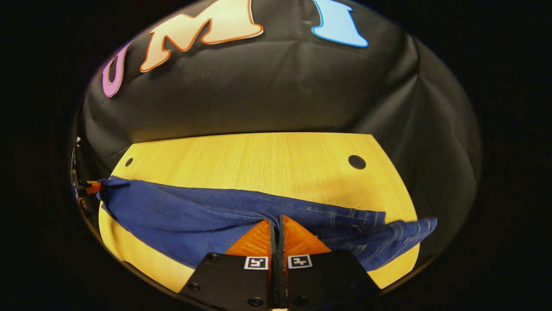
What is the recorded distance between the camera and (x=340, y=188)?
29.2 cm

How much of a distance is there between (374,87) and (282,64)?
329 millimetres

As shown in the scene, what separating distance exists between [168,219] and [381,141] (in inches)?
32.50

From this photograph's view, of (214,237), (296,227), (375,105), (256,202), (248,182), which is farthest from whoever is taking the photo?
(375,105)

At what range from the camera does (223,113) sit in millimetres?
379

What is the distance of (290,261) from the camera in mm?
64

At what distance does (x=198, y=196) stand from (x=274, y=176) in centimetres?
18.2

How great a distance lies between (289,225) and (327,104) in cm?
40.2

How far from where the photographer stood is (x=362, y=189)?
0.937 feet

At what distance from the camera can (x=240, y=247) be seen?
0.084m

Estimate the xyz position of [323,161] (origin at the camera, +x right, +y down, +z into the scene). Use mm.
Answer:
(125, 8, 354)

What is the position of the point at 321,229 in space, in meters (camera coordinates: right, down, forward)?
(0.079, 0.140, 0.206)

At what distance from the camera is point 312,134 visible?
17.58 inches

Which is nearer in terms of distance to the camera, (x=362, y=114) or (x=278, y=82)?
(x=278, y=82)

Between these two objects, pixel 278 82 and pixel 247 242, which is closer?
pixel 247 242

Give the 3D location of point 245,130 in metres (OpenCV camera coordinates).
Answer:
(-0.104, -0.107, 0.441)

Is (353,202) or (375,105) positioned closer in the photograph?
(353,202)

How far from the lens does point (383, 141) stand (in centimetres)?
51.0

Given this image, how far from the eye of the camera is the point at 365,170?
327 mm

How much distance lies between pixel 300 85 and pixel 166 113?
0.446 meters

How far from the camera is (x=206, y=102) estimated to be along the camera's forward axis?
34.0cm

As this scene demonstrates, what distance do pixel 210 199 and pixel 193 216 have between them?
0.181 feet

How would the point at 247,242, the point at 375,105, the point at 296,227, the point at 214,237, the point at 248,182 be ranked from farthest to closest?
the point at 375,105 > the point at 248,182 > the point at 214,237 > the point at 296,227 > the point at 247,242
